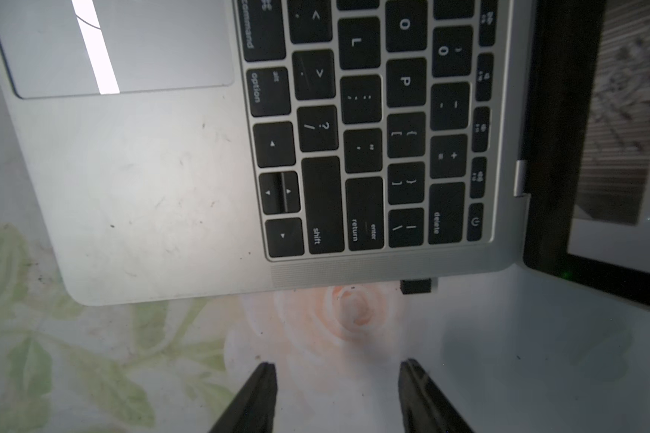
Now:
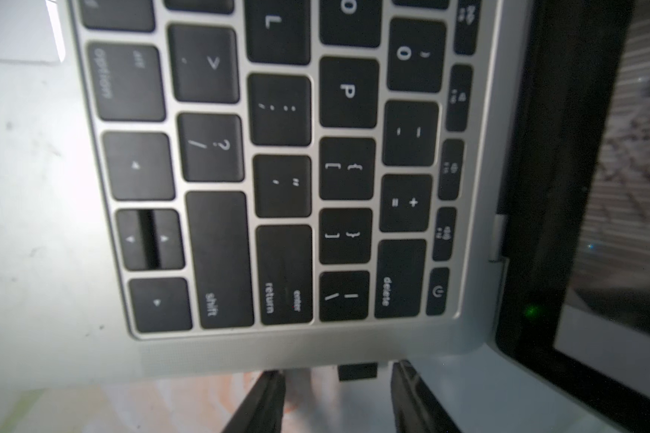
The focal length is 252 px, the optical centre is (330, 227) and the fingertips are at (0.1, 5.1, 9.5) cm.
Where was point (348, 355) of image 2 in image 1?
[409, 272]
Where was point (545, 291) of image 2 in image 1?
[558, 210]
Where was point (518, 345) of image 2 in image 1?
[540, 254]
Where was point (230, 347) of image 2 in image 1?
[328, 266]
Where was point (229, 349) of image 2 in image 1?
[328, 268]
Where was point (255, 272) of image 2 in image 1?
[345, 212]
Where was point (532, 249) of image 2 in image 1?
[547, 180]
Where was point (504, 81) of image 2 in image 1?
[518, 61]
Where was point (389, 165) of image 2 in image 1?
[435, 130]
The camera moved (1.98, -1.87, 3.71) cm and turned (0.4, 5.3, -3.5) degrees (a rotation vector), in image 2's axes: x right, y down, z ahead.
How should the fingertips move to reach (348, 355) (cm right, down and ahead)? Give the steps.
Same point in image 1: (409, 272)
Lens distortion: small
Without the rotation = (409, 272) rotated by (-0.4, -5.3, 3.5) degrees = (381, 277)
Parallax in y = 277 − 355 = -78 px
Pixels from centre = 277 − 227 = 50 px
Depth = (focal length × move down − pixels from centre × move ahead) / parallax = (252 × (-1.87) − 50 × 3.71) / (-78) = (-471.24 − 185.5) / (-78) = -656.74 / (-78) = 8.4 cm
Right of the camera ≈ 0.6 cm
Down from the camera ≈ 4.0 cm
From the fingertips = (right, down, depth) − fingertips = (0.6, 4.0, 8.4) − (0.1, 5.1, 9.5) = (0.5, -1.1, -1.1) cm
Is that point where the fingertips would close? maybe
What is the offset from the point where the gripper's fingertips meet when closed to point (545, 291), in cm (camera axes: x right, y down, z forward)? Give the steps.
Same point in image 1: (558, 210)
Lens distortion: small, but non-square pixels can throw off triangulation
Estimated depth ≈ 7.8 cm
Right of the camera ≈ 6.6 cm
Down from the camera ≈ 1.8 cm
From the fingertips = (right, down, depth) − fingertips = (6.6, 1.8, 7.8) − (0.1, 5.1, 9.5) = (6.5, -3.3, -1.7) cm
Is that point where the fingertips would close? no
